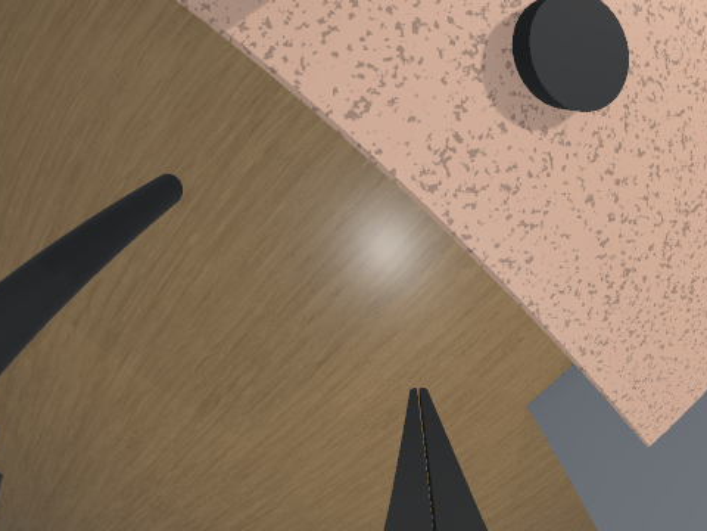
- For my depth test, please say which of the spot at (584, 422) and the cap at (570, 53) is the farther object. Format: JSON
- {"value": "spot at (584, 422)"}
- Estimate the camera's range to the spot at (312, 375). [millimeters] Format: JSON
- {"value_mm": 1321}
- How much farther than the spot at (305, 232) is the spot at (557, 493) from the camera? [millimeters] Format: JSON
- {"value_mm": 676}
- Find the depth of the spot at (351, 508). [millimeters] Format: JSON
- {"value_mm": 1649}
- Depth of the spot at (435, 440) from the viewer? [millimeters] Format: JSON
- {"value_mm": 127}
